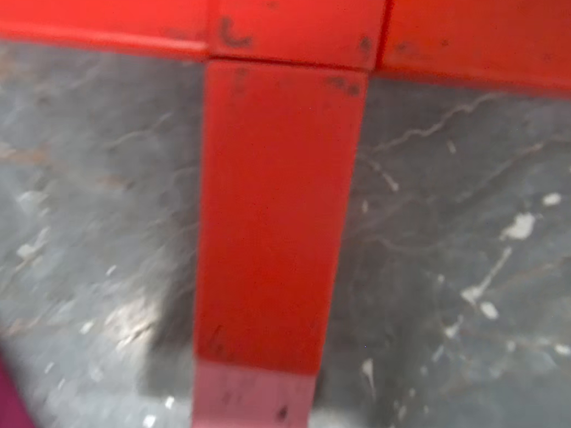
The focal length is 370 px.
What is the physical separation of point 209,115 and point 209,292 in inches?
1.38

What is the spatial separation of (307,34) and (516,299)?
78mm

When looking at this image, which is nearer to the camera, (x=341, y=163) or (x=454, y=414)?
(x=341, y=163)

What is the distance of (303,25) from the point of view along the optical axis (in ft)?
0.233

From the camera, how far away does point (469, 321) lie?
9.9 centimetres

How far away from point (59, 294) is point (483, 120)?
11.5cm

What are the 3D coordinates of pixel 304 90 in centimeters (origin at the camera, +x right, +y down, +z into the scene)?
(0.3, -2.2, 7.3)

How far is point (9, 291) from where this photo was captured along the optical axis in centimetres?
9.7

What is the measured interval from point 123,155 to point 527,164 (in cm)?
9.4

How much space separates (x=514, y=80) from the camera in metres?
0.074

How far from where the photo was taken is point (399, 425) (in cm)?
10.6

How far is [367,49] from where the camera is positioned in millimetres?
72

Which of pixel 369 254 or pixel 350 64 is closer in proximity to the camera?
pixel 350 64

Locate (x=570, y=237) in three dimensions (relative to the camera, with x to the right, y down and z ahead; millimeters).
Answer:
(66, 6, 95)

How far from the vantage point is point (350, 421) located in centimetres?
10.6

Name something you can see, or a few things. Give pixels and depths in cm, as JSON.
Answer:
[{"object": "red stem block", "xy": [276, 209], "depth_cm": 7.7}]

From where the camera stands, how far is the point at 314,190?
0.076 m
